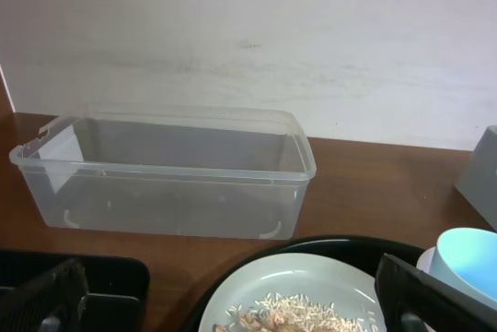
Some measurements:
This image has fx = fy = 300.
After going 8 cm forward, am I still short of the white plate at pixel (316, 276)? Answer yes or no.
yes
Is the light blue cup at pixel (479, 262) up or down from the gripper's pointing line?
down
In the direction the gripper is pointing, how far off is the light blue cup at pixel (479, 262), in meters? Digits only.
0.13
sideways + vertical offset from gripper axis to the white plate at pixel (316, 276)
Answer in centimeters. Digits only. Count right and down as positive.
(8, 15)
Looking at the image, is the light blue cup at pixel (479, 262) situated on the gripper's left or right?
right
